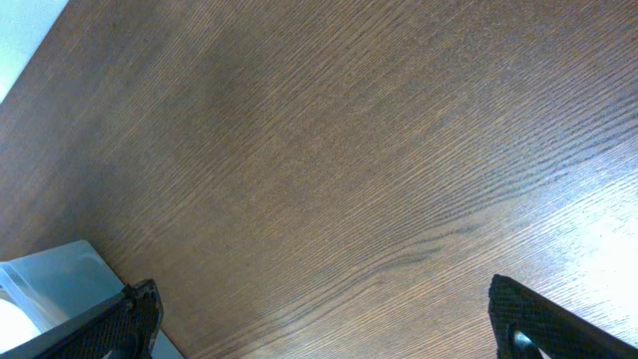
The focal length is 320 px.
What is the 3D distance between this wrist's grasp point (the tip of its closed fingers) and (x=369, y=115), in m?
0.209

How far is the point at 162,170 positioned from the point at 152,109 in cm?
6.4

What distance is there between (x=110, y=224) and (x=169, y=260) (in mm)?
87

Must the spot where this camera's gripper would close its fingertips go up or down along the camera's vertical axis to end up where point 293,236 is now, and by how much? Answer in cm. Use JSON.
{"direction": "down", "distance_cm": 2.2}

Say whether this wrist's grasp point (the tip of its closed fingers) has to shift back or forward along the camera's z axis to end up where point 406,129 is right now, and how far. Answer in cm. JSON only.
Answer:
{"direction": "forward", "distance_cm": 17.7}

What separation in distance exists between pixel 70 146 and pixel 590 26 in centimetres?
50.6

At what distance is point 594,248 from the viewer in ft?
0.821

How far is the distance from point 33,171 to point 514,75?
526 millimetres

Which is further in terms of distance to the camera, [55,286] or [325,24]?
[55,286]

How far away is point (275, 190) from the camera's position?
313 millimetres

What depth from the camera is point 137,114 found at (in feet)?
1.115

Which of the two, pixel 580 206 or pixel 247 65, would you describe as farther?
pixel 247 65

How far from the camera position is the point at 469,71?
0.252 m

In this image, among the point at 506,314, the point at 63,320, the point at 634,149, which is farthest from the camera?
the point at 63,320

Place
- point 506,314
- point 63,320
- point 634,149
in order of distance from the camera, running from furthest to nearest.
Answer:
point 63,320 → point 634,149 → point 506,314

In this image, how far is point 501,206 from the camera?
0.862 feet

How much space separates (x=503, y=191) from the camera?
260mm

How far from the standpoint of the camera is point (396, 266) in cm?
29.5

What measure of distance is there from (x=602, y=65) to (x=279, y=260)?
307mm

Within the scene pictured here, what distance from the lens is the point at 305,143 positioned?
0.297 meters

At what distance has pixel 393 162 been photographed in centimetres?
27.9

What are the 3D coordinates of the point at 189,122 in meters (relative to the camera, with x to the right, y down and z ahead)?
(-0.127, -0.056, 0.325)

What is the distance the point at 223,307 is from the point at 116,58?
28.9cm

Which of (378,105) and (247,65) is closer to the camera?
(378,105)

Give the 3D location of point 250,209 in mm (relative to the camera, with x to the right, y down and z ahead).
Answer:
(-65, 32, 324)

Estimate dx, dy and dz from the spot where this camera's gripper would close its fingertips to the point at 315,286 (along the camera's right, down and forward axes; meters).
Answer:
(0.000, 0.073, 0.225)

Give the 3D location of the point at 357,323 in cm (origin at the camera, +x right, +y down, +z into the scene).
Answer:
(4.0, 14.2, 31.5)
